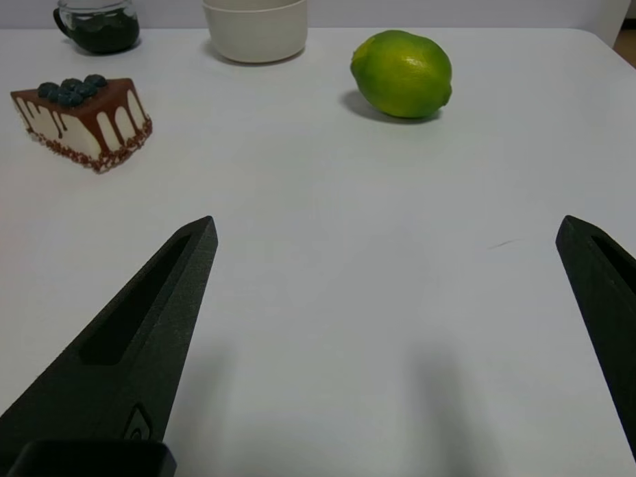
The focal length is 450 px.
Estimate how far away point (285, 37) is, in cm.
47.7
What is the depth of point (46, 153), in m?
0.350
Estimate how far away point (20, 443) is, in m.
0.063
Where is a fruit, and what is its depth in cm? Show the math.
Pixel: (399, 67)
Edge pixels: (352, 74), (451, 74)
Size in pixels = 451 - 352 = 99 px
Actual size ≈ 8.1 cm
Depth = focal length * actual size / size in pixels = 450 * 8.1 / 99 = 36.8 cm
